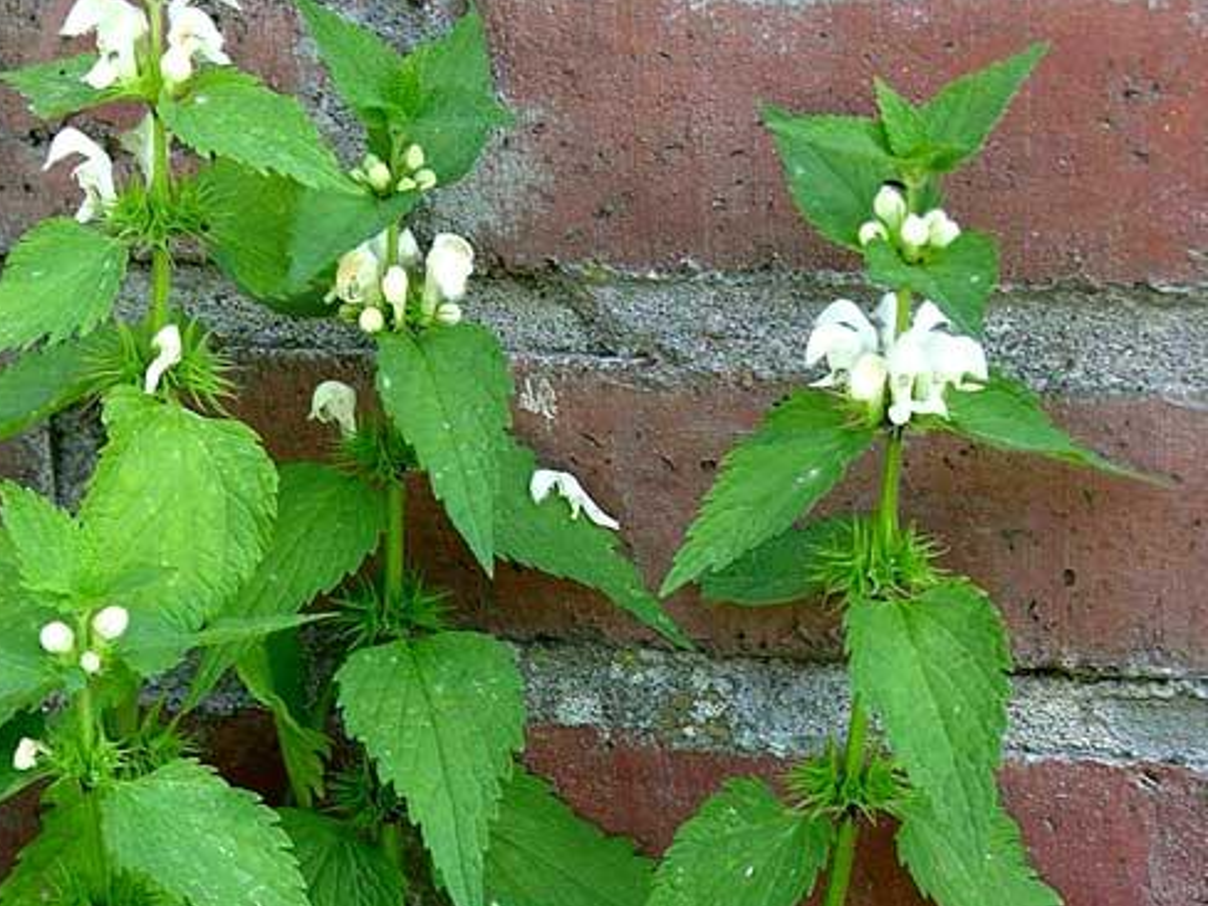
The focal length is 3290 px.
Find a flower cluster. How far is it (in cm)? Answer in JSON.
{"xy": [894, 357], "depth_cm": 54.3}
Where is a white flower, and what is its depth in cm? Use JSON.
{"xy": [107, 35], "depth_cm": 55.0}
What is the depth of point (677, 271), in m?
0.618
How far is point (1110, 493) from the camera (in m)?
0.606
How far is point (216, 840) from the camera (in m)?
0.509
